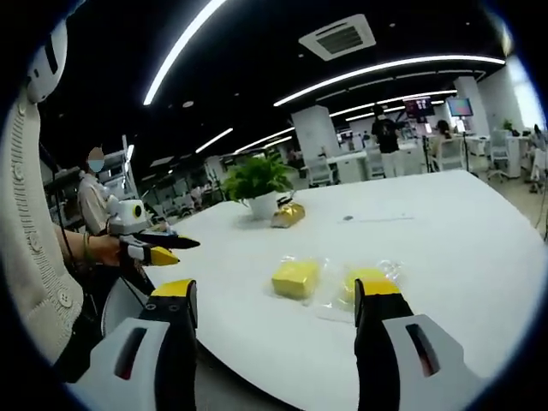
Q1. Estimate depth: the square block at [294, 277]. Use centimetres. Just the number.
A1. 34.5

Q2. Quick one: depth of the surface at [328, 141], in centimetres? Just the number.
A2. 513.7

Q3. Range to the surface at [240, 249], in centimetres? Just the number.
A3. 66.3

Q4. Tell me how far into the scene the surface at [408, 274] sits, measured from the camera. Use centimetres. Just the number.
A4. 27.1

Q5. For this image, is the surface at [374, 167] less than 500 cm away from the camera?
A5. Yes

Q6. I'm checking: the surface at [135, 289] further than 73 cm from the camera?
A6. No

